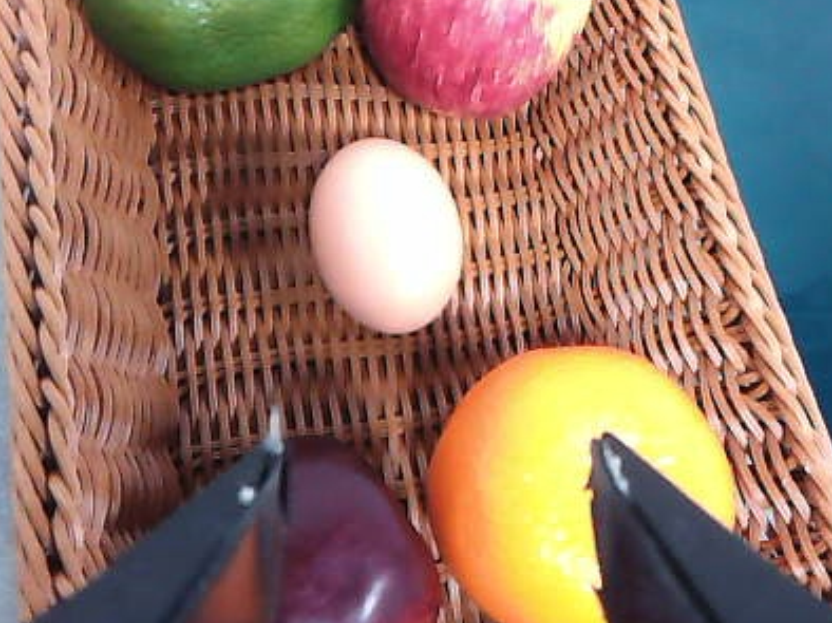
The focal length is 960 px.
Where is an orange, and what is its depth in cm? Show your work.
Pixel: (509, 499)
Edge pixels: (474, 597), (671, 380)
Size in pixels = √((671 - 474)² + (597 - 380)²) = 293 px
True size ≈ 7.3 cm
Depth = focal length × true size / size in pixels = 960 × 7.3 / 293 = 23.9 cm
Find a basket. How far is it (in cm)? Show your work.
Pixel: (172, 311)
Edge pixels: (2, 190), (739, 201)
Size in pixels = √((739 - 2)² + (201 - 190)²) = 737 px
True size ≈ 19.8 cm
Depth = focal length × true size / size in pixels = 960 × 19.8 / 737 = 25.8 cm
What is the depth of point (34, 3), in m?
0.25
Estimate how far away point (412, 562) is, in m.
0.22
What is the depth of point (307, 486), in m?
0.21
